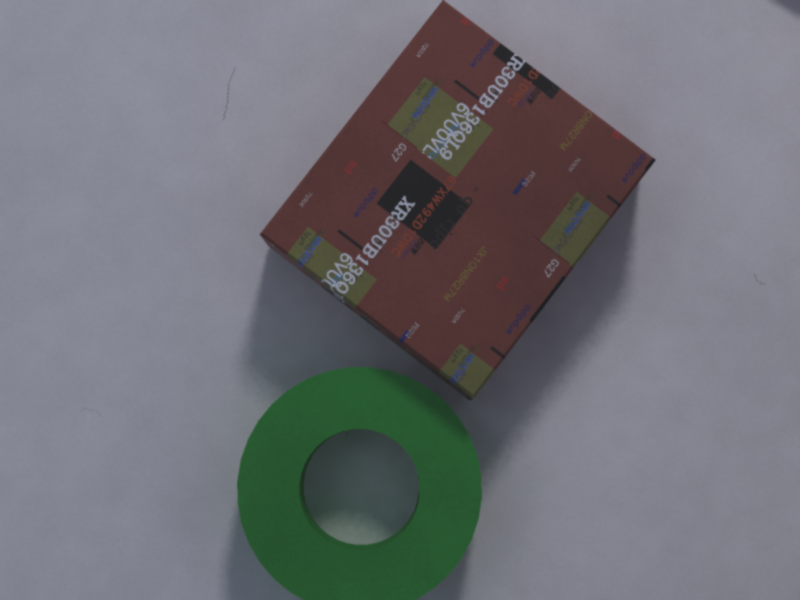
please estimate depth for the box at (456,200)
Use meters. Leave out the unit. 0.39
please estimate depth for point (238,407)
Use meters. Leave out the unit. 0.42
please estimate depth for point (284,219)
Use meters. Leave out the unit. 0.39
